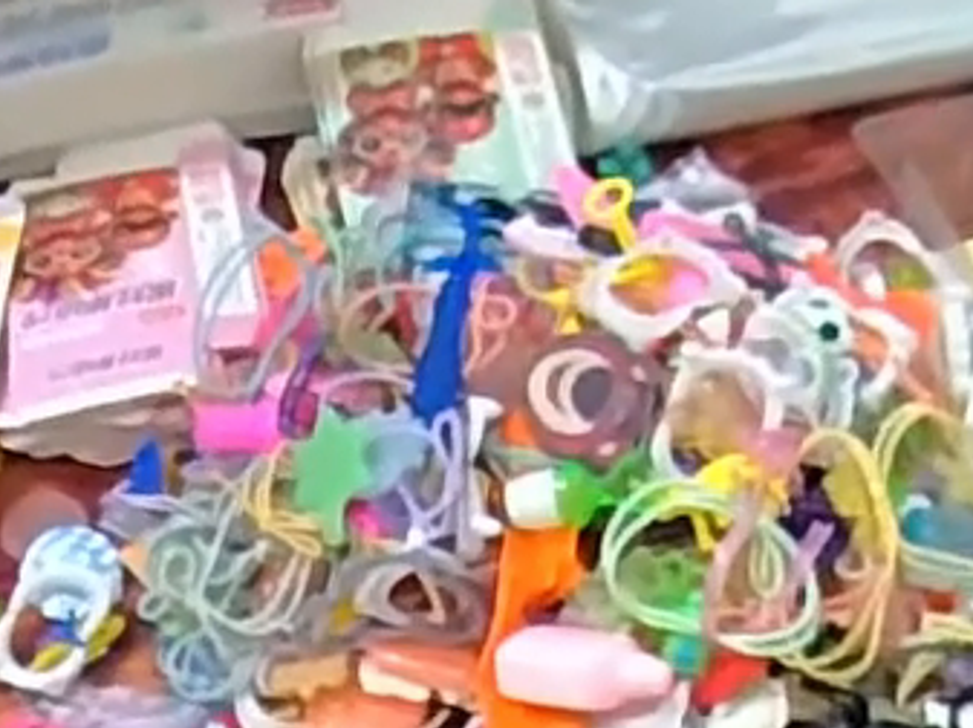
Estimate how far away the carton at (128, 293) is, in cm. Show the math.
Opposite edges: (258, 153), (0, 428)
Physical size: about 13.3 cm
Size in the image = sqrt((258 - 0)^2 + (428 - 153)^2) = 377 px
Focal length: about 1620 px
Depth = focal length * physical size / size in the image = 1620 * 13.3 / 377 = 57.2 cm
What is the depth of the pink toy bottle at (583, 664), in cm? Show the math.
Opposite edges: (493, 658), (675, 681)
Physical size: about 4.8 cm
Size in the image = sqrt((675 - 493)^2 + (681 - 658)^2) = 183 px
Depth = focal length * physical size / size in the image = 1620 * 4.8 / 183 = 42.5 cm
